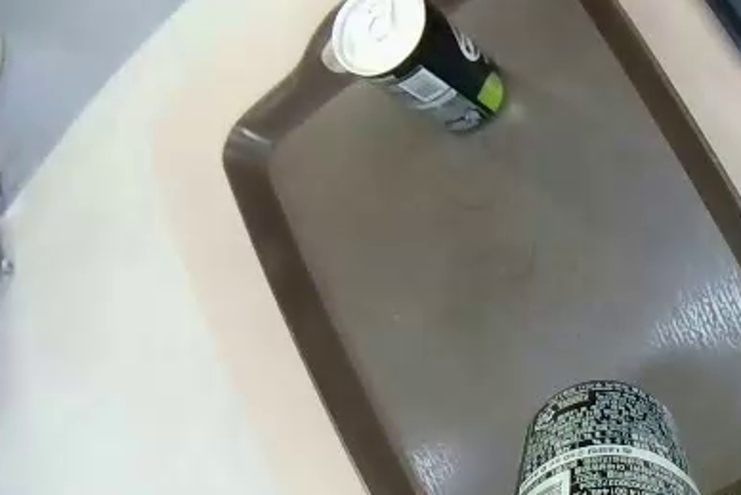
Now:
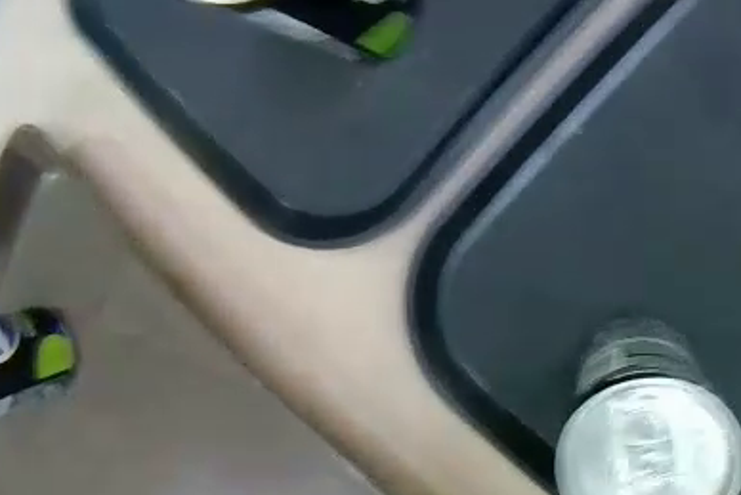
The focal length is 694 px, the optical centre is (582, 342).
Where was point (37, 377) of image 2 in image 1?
[482, 97]
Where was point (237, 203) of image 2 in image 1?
[726, 37]
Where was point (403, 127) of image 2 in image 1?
out of view
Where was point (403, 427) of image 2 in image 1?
out of view
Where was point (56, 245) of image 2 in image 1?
[522, 16]
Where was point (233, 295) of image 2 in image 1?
[694, 103]
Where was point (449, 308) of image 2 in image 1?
out of view
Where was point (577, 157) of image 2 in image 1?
out of view
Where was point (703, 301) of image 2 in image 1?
out of view
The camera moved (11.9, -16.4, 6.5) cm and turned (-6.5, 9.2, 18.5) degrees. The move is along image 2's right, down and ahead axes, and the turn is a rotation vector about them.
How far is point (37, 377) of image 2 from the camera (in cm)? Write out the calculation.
Same point in image 1: (482, 97)
Lens distortion: too large to triangulate
Estimated depth ≈ 28.0 cm
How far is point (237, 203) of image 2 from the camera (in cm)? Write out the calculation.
Same point in image 1: (726, 37)
Lens distortion: too large to triangulate
Estimated depth ≈ 29.1 cm
